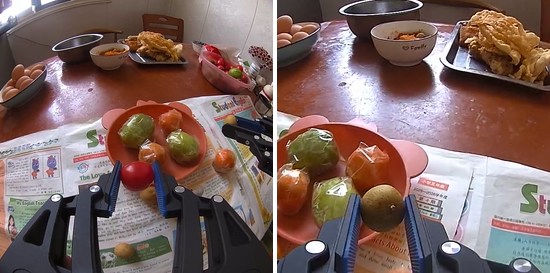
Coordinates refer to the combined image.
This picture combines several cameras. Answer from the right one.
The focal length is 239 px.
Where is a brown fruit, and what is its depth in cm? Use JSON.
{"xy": [383, 207], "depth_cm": 11.0}
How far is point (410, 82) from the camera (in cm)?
35.8
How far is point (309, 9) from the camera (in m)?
1.07
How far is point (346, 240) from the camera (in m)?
0.09
